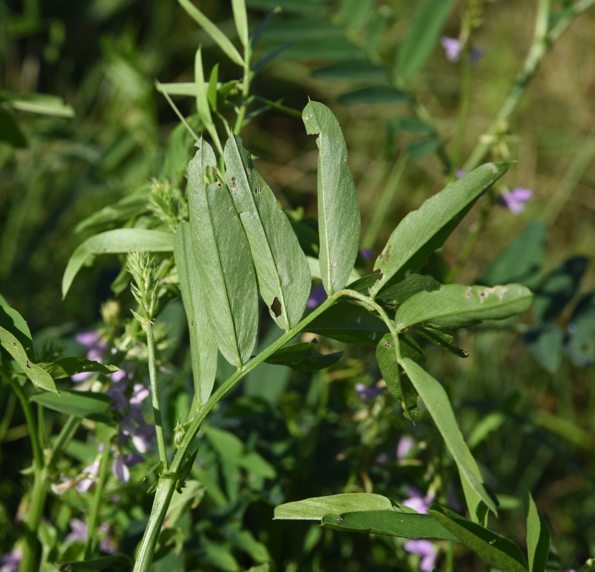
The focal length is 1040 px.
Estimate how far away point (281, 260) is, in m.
0.20
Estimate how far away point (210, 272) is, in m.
0.20
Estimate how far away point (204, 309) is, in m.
0.21
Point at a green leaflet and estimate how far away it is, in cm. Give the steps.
Location: (223, 260)
Edge pixels: (200, 139), (243, 362)
Size in pixels = √((243 − 200)² + (362 − 139)²) = 227 px
Physical size ≈ 4.3 cm
Distance from the camera = focal length × physical size ÷ size in pixels = 1040 × 4.3 ÷ 227 = 19.7 cm
